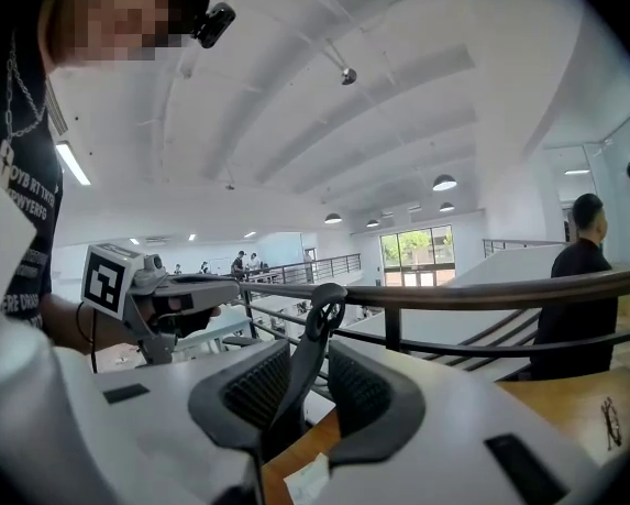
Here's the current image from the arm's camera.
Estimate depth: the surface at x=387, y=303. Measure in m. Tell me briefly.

The camera sees the surface at x=387, y=303 at a depth of 0.59 meters.

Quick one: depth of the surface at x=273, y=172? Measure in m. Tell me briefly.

From where the picture was taken, the surface at x=273, y=172 is about 4.09 meters away.

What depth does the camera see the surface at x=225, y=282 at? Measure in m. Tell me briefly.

The z-distance from the camera to the surface at x=225, y=282 is 0.21 meters.

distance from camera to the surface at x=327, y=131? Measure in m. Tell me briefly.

The depth of the surface at x=327, y=131 is 2.88 meters.

